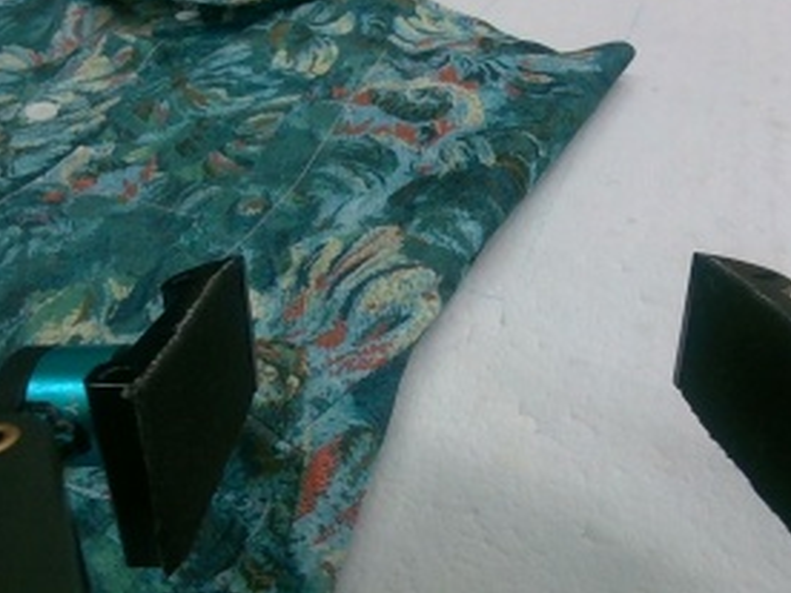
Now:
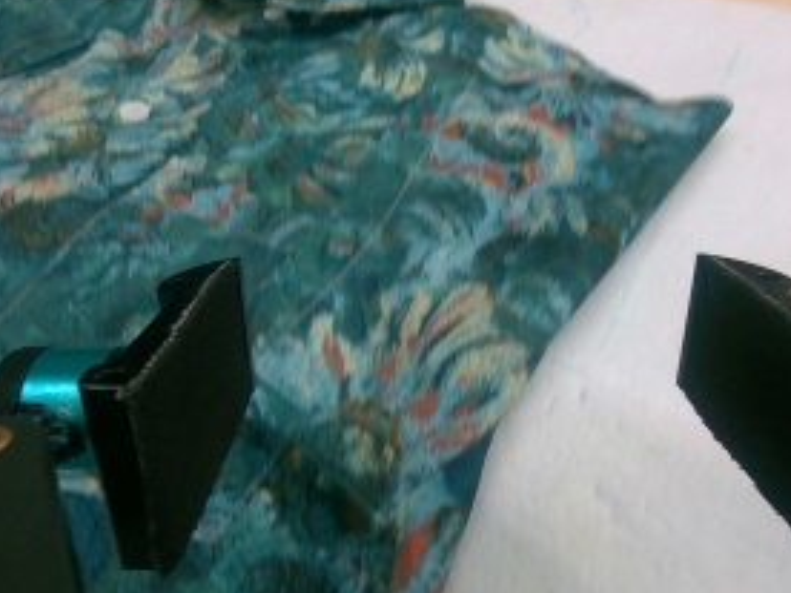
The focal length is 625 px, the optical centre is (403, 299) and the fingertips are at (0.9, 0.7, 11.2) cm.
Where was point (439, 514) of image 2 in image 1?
[348, 434]
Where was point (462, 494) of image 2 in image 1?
[374, 415]
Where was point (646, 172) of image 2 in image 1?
[552, 107]
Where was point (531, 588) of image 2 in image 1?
[455, 508]
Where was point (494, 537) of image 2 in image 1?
[413, 460]
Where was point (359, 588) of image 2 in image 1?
[262, 517]
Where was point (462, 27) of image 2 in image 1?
[372, 8]
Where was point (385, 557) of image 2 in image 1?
[289, 482]
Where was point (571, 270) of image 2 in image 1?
[480, 198]
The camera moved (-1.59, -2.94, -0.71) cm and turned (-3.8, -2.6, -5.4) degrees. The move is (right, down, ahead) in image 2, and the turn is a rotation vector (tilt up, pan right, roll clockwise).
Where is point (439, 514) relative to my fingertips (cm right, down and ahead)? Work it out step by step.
Match in image 1: (348, 434)
Lens distortion: small
With the camera's turn undone = (348, 434) rotated by (3.8, 2.6, 5.4) degrees = (367, 387)
Parallax in y = 387 - 514 = -127 px
Pixels from centre = 387 - 299 = 88 px
Depth = (focal length × move down - pixels from centre × move ahead) / parallax = (625 × (-2.94) - 88 × (-0.71)) / (-127) = (-1837.5 - (-62.48)) / (-127) = -1775.02 / (-127) = 14.0 cm
Right of the camera = (x - centre x) × depth / focal length = (439 - 403) × 14.0 / 625 = 0.8 cm
Down from the camera = (y - centre y) × depth / focal length = (514 - 299) × 14.0 / 625 = 4.8 cm
Offset = (right, down, depth) - fingertips = (0.8, 4.8, 14.0) - (0.9, 0.7, 11.2) = (-0.1, 4.1, 2.8) cm
Would the fingertips close on that exact spot? no
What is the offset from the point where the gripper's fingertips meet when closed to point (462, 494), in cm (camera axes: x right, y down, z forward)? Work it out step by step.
Match in image 1: (374, 415)
Lens distortion: small
With the camera's turn undone = (374, 415) rotated by (3.8, 2.6, 5.4) degrees = (394, 371)
Parallax in y = 371 - 494 = -123 px
Pixels from centre = 371 - 299 = 72 px
Depth = (focal length × move down - pixels from centre × move ahead) / parallax = (625 × (-2.94) - 72 × (-0.71)) / (-123) = (-1837.5 - (-51.12)) / (-123) = -1786.38 / (-123) = 14.5 cm
Right of the camera = (x - centre x) × depth / focal length = (462 - 403) × 14.5 / 625 = 1.4 cm
Down from the camera = (y - centre y) × depth / focal length = (494 - 299) × 14.5 / 625 = 4.5 cm
Offset = (right, down, depth) - fingertips = (1.4, 4.5, 14.5) - (0.9, 0.7, 11.2) = (0.5, 3.8, 3.3) cm
Would the fingertips close on that exact spot? no
